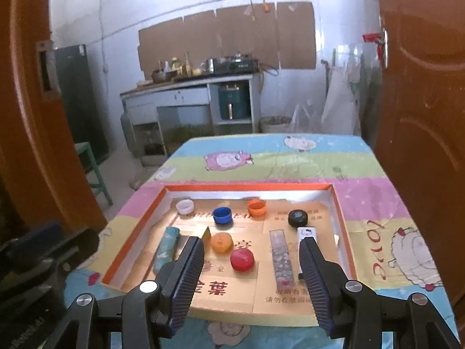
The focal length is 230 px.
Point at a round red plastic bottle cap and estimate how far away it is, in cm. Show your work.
Position in the image: (242, 257)
Opposite edges: (230, 259), (254, 259)
Apparent span = 254 − 230 = 24 px
Actual span ≈ 3.0 cm
Distance = focal length × actual span / apparent span = 230 × 3.0 / 24 = 28.8 cm
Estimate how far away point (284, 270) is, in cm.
24.5
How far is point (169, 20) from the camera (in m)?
1.781
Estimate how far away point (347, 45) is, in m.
1.705
